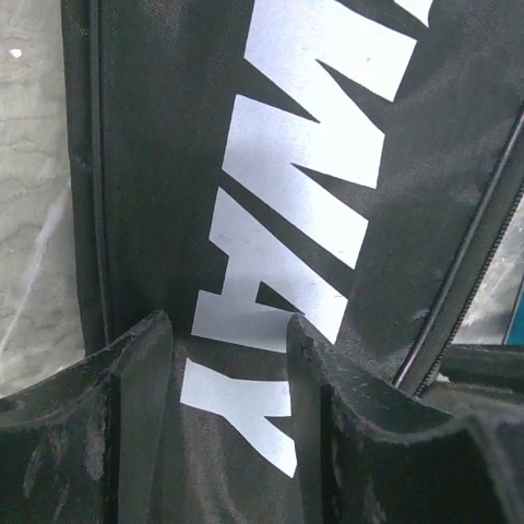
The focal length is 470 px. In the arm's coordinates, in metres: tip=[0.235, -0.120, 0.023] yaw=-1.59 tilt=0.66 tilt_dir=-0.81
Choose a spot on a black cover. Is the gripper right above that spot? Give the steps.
Black cover: at (307, 133)
Going straight down, the gripper lands at: (227, 320)
Error right in the image ≈ 0.024 m
Error up in the image ≈ 0.056 m
Image right, in the arm's axes = (cos(yaw), sin(yaw)) = (cos(-1.59), sin(-1.59)) = (-0.019, -1.000)
Image up, in the arm's axes = (-sin(yaw), cos(yaw)) = (1.000, -0.019)
Move = error right × image right + error up × image up = 0.024 × (-0.019, -1.000) + 0.056 × (1.000, -0.019) = (0.056, -0.025) m
New position = tip + move = (0.235, -0.120) + (0.056, -0.025) = (0.291, -0.145) m
Distance to move = √(0.056² + (-0.025)²) = 0.061 m
Lined up (within 0.02 m)? 0.061 ≥ 0.02, so no
